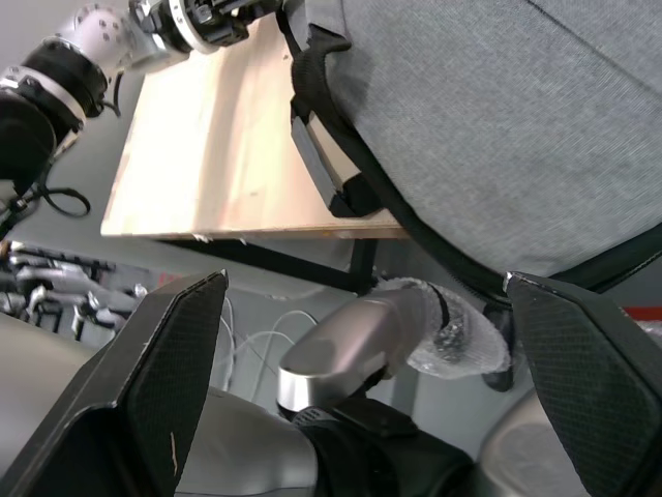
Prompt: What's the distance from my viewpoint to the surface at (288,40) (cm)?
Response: About 33.0 centimeters

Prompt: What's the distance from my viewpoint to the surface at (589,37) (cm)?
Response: About 15.2 centimeters

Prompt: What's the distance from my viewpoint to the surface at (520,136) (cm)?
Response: About 17.6 centimeters

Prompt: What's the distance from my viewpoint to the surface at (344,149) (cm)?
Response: About 24.5 centimeters

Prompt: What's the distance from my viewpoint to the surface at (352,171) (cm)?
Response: About 25.3 centimeters

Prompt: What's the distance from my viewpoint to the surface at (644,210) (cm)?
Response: About 15.6 centimeters

